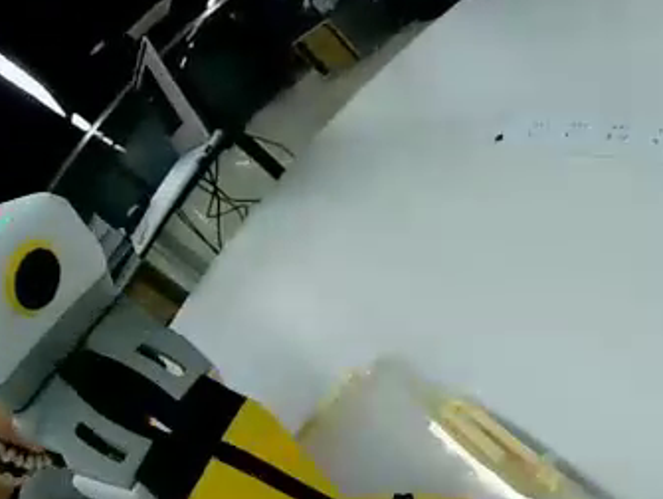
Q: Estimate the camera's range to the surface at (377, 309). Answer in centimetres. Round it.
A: 35 centimetres.
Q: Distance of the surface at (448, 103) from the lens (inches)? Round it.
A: 21 inches.
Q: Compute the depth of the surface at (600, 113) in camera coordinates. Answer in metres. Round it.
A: 0.31 metres.
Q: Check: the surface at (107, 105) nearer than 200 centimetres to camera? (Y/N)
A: N.
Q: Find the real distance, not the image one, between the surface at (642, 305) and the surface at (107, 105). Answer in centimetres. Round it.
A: 621 centimetres.
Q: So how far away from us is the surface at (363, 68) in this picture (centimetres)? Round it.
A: 453 centimetres.
